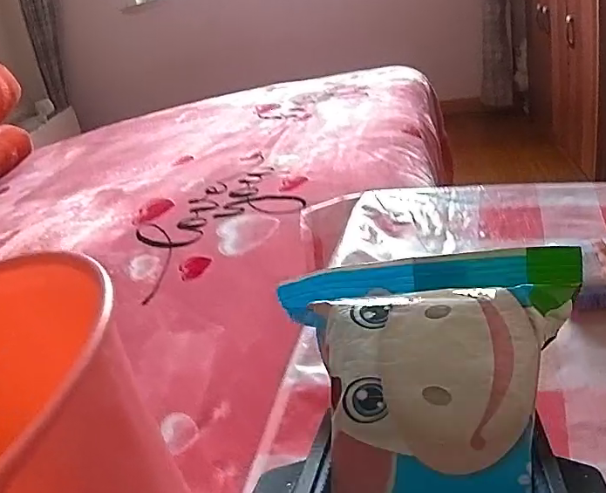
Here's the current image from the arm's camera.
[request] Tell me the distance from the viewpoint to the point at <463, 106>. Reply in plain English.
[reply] The depth is 2.46 m.
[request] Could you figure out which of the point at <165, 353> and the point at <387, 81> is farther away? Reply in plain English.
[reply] Looks like the point at <387, 81>.
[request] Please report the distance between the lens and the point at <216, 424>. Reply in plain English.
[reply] About 0.46 m from the camera.
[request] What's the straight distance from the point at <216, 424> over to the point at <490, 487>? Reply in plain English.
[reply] Looks like 0.40 m.
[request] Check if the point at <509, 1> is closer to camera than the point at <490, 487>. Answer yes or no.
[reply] no
